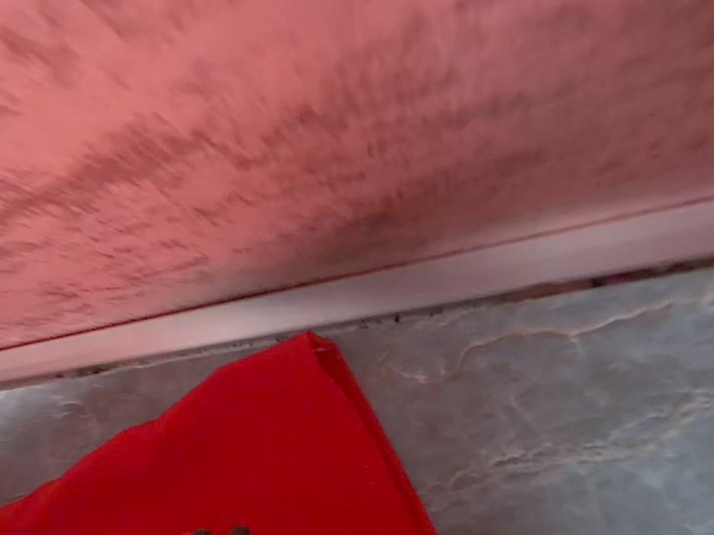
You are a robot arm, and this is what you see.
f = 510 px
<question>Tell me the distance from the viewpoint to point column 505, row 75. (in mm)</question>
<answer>150 millimetres.</answer>
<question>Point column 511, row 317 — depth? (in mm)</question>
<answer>234 millimetres.</answer>
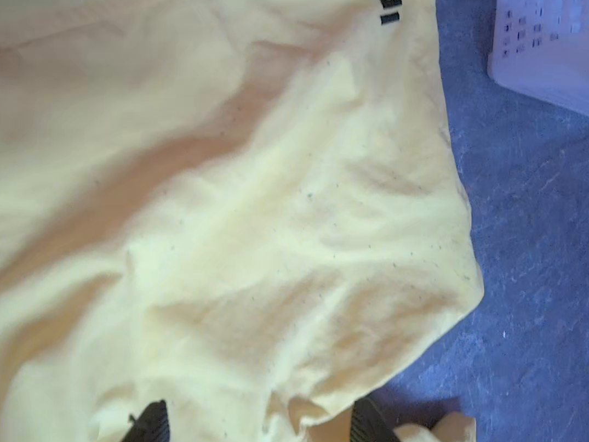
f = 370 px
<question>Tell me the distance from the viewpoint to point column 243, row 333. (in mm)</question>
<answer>229 millimetres.</answer>
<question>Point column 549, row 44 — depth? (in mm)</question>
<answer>316 millimetres.</answer>
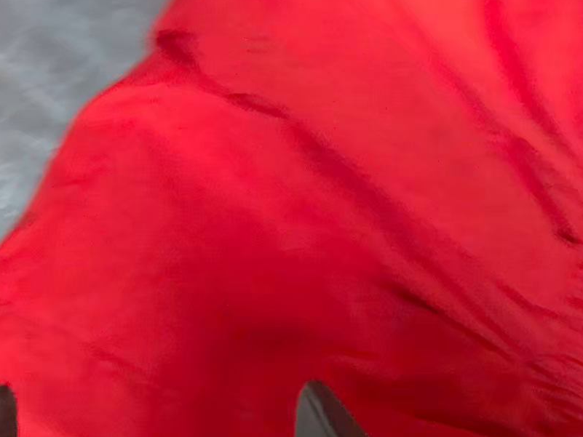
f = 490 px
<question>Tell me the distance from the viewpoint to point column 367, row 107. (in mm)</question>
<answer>234 millimetres.</answer>
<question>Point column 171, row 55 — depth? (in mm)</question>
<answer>210 millimetres.</answer>
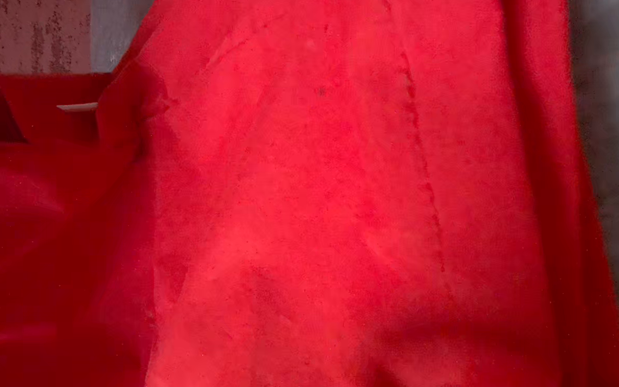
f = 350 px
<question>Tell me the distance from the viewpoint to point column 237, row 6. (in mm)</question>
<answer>139 millimetres.</answer>
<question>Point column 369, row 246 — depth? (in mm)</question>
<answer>89 millimetres.</answer>
